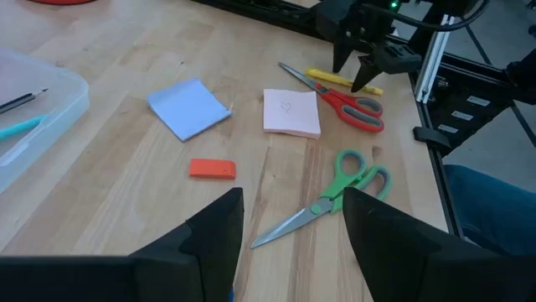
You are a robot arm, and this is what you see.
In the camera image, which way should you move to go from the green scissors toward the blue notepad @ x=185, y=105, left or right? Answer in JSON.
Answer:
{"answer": "left"}
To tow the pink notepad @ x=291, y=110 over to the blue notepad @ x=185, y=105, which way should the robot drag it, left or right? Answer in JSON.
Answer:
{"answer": "left"}
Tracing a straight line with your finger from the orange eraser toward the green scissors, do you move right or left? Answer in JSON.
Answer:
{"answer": "right"}
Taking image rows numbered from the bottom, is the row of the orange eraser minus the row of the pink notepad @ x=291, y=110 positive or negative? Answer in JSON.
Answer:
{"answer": "negative"}
